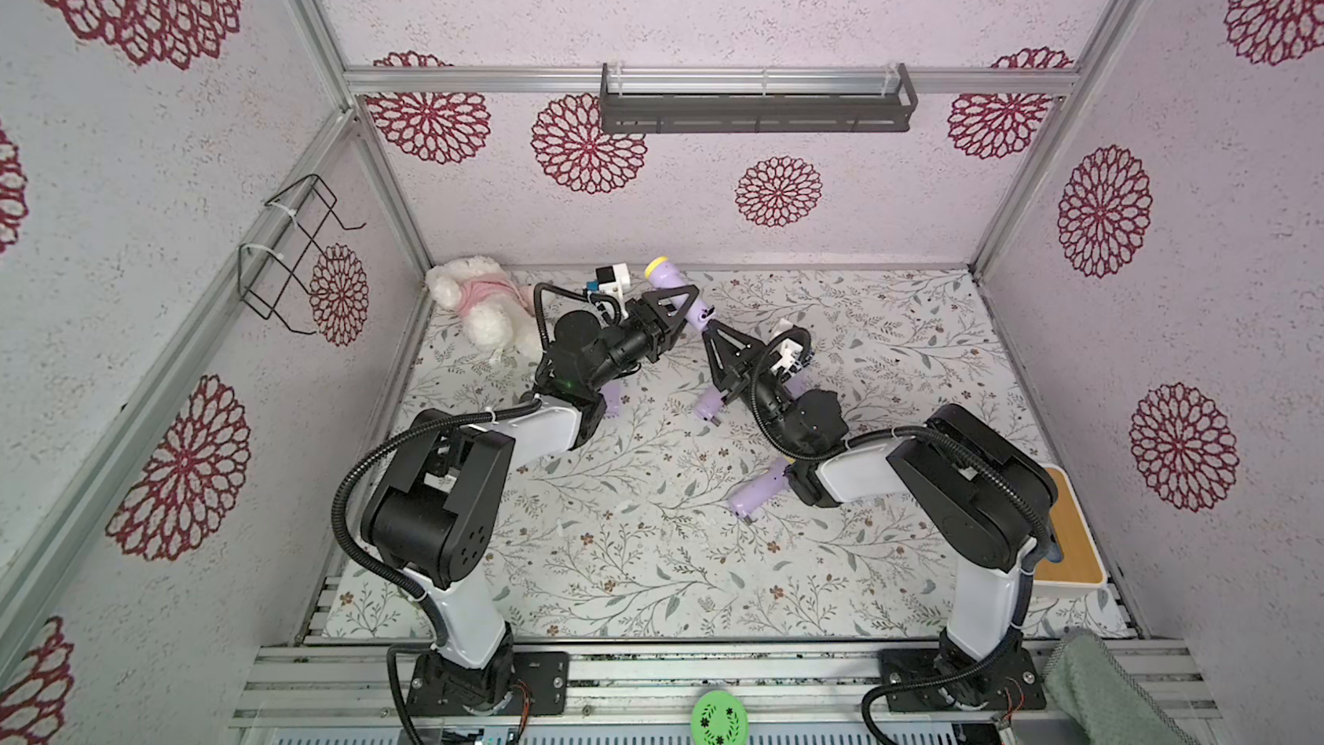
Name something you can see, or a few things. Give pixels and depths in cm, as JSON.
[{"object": "green cloth", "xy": [1110, 707], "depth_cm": 71.3}, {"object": "green round disc", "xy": [718, 717], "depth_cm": 69.2}]
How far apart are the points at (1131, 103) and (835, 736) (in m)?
0.978
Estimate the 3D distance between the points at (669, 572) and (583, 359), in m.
0.363
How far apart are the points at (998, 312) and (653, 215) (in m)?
0.749
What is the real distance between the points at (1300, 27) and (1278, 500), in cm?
52.4
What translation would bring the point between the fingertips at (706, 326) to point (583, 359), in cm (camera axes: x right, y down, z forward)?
-15.2, 3.9, -12.0
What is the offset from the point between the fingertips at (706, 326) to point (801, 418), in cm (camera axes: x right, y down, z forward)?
10.7, 10.9, -12.7
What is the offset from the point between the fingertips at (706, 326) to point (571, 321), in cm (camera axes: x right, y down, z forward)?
-16.9, -0.7, -11.3
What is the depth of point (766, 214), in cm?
118.5
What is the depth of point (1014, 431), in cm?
99.5
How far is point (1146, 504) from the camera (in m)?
0.854
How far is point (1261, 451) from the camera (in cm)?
68.8
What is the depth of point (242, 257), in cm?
72.8
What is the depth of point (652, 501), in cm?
91.6
